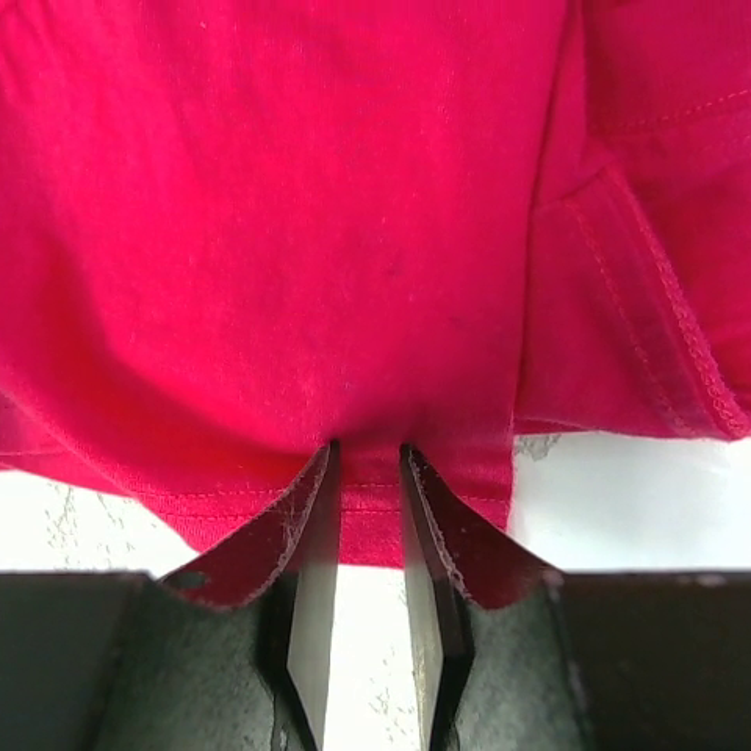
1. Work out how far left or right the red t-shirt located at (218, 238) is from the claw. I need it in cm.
3.5 left
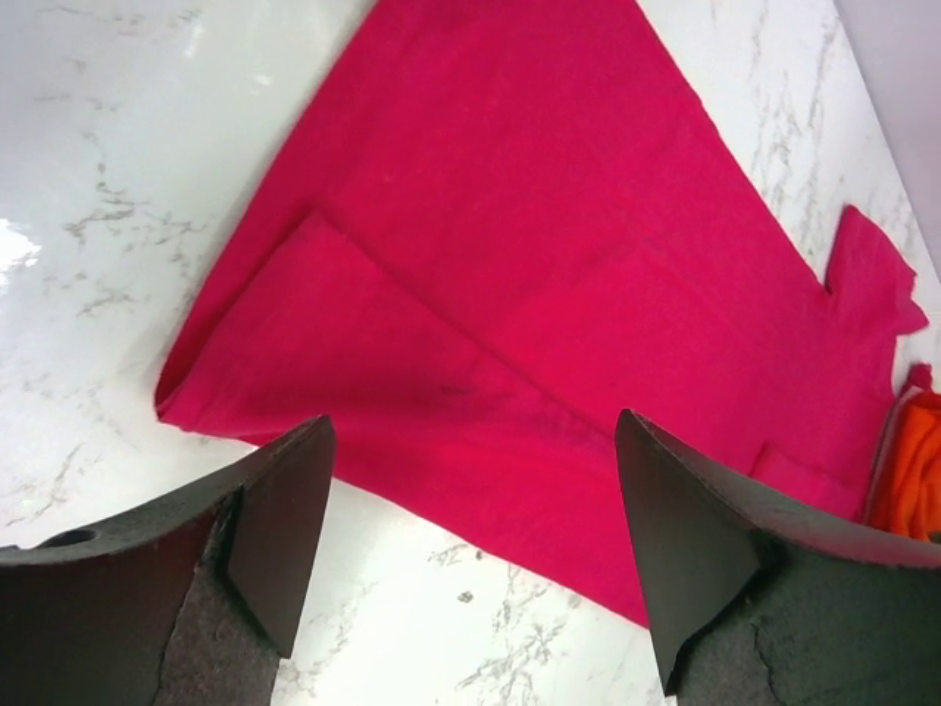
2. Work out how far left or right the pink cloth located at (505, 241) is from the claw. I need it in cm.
1.6 right
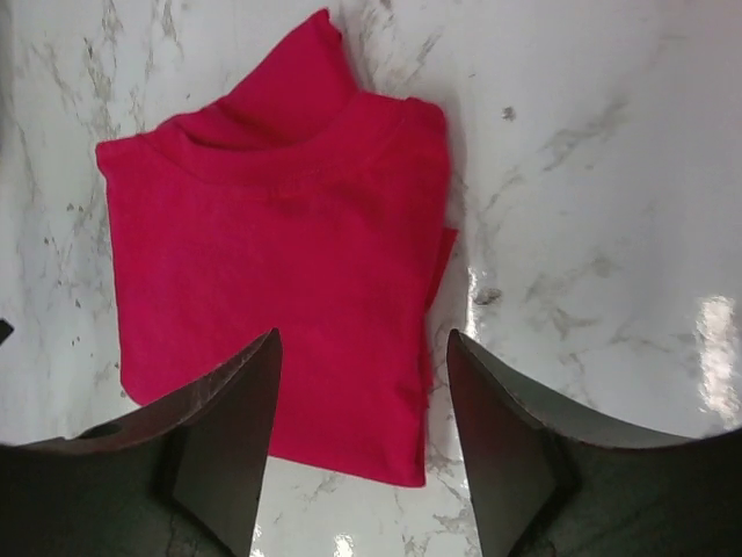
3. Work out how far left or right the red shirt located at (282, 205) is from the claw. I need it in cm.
4.2 left
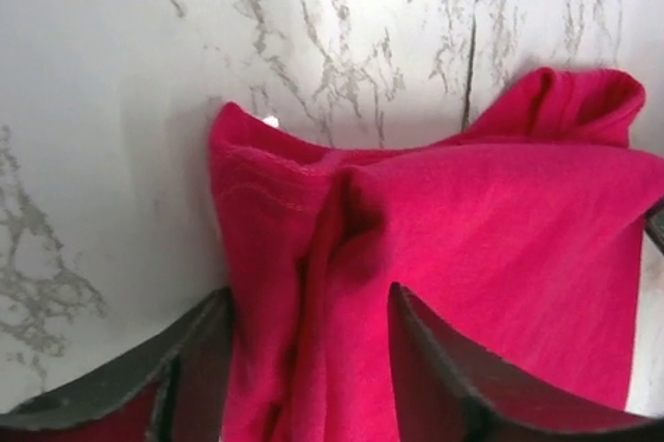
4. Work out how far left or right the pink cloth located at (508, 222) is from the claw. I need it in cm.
6.8 right
